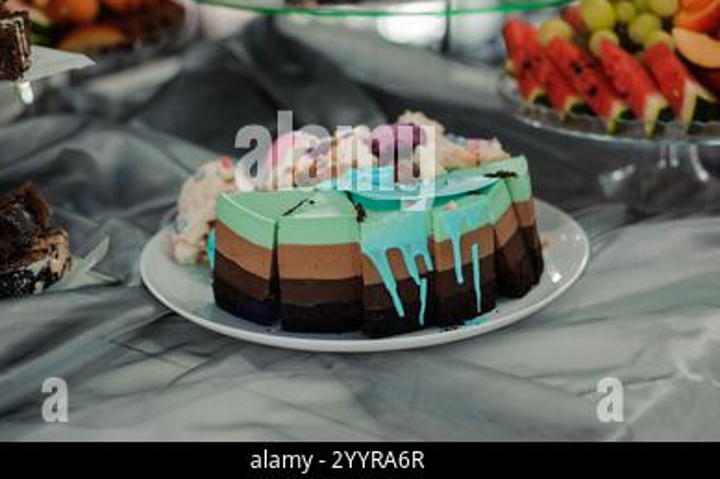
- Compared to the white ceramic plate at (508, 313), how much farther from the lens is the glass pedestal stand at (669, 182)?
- ~25.6 cm
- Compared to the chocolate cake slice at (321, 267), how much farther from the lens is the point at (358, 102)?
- ~38.2 cm
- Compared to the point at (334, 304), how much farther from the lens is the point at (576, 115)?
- ~23.0 cm
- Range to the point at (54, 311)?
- ~93.3 cm
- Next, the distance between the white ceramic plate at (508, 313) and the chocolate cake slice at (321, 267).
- ~11.0 cm
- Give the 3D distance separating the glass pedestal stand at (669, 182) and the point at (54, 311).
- ~47.2 cm
